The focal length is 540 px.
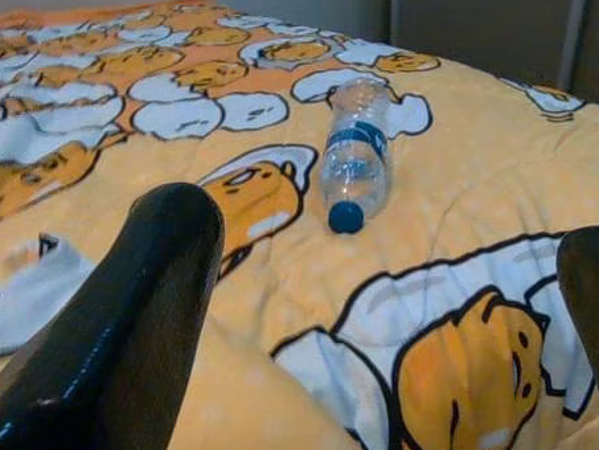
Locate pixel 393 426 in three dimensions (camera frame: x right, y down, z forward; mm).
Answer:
(57, 122, 326)

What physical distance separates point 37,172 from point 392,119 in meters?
0.37

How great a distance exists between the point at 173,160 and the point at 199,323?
18.82 inches

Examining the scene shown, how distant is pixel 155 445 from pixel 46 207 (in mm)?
454

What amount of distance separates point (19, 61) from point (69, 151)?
17.74 inches

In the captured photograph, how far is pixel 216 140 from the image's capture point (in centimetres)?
59.2

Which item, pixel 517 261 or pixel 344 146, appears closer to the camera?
pixel 517 261

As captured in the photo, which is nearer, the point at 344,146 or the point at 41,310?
the point at 41,310

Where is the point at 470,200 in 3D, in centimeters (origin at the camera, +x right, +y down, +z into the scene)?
(15.0, -2.1, 45.8)

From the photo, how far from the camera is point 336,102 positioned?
65.6 cm

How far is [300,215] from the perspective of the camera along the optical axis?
44.8 cm

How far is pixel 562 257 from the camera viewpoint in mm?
100

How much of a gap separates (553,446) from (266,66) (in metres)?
0.63

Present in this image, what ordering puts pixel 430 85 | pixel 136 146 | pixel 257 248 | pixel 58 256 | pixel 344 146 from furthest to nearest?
pixel 430 85 > pixel 136 146 > pixel 344 146 > pixel 257 248 > pixel 58 256

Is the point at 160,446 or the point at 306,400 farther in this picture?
the point at 306,400

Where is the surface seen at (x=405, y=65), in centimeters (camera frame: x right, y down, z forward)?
(15.9, -23.8, 78.0)

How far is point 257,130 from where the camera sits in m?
0.60

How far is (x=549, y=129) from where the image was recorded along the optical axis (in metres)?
0.57

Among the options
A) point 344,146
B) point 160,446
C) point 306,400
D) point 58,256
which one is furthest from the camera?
point 344,146

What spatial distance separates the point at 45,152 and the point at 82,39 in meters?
0.56

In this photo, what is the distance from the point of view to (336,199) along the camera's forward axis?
451 mm

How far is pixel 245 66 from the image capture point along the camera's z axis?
82.5 cm

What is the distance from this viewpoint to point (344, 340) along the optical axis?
0.35 metres
